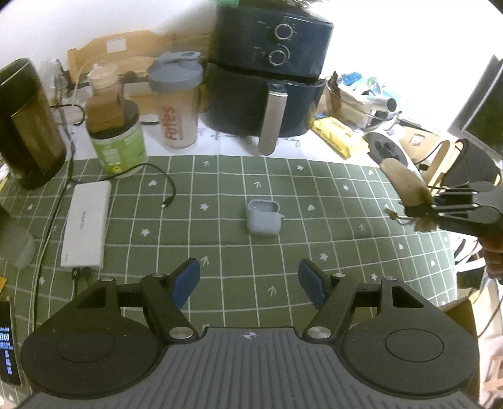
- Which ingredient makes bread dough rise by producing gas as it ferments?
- Yeast
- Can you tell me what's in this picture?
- A gripper reaches over a table with a green checked cloth, holding a small grey case, a white power bank, some bottles and a black air fryer.
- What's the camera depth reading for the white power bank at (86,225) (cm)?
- 31.5 centimeters
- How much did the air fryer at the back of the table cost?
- Can't tell from the photo.
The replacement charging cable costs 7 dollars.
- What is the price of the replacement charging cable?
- 7 dollars
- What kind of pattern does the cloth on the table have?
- It has a grid of pale lines with small light motifs on a green background.
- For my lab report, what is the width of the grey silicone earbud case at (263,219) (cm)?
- 6.0 centimeters
